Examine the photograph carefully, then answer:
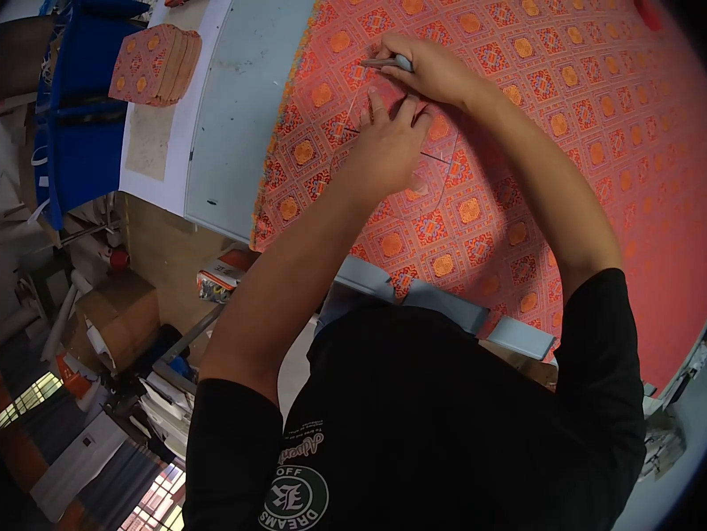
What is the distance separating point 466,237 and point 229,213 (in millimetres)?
433

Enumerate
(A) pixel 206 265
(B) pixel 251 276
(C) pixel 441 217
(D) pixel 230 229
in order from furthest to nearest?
(A) pixel 206 265, (D) pixel 230 229, (C) pixel 441 217, (B) pixel 251 276

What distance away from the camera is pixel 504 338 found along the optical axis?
0.478 meters

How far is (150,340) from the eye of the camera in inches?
80.82

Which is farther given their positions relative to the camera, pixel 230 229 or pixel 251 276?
pixel 230 229

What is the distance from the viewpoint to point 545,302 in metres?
0.414

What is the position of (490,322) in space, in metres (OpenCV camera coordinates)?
(0.259, 0.107, 0.456)

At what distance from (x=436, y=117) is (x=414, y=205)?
0.141 meters

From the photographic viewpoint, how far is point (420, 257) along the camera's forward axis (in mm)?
439

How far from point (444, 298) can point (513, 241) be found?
0.520 feet

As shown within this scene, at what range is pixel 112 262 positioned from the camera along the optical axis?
1.930 meters

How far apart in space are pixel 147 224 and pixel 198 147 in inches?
72.75

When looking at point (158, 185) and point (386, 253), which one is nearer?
point (386, 253)

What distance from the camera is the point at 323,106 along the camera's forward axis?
374mm

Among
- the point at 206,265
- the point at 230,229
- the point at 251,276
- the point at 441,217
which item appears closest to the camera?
the point at 251,276

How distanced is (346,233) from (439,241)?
8.05 inches

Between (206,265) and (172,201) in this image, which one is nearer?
(172,201)

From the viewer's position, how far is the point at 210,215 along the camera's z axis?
49.7 centimetres

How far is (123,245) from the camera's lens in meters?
1.956

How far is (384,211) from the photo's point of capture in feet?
1.382

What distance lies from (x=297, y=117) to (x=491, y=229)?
14.25 inches

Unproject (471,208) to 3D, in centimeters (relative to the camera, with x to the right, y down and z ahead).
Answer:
(18.5, -8.8, 39.1)

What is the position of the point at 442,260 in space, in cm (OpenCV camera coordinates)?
(14.7, -0.8, 43.5)
